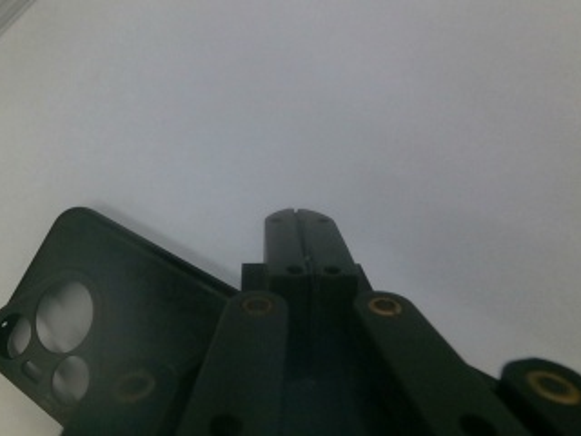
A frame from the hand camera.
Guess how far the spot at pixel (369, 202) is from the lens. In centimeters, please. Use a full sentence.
Seen from the camera, the spot at pixel (369, 202) lies at a depth of 15.3 centimeters.
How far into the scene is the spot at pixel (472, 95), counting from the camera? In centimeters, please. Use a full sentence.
The z-distance from the camera to the spot at pixel (472, 95) is 15.5 centimeters.
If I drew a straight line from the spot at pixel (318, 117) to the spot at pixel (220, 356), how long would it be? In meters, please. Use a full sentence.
The real-world distance between the spot at pixel (318, 117) and the spot at pixel (220, 356) is approximately 0.128 meters.
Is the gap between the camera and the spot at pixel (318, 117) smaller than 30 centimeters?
yes
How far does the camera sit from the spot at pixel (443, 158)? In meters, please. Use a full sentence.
In this image, the depth of the spot at pixel (443, 158) is roughly 0.151 meters.
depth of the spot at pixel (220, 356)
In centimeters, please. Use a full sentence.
Relative to the camera, the spot at pixel (220, 356) sits at a depth of 5.7 centimeters.
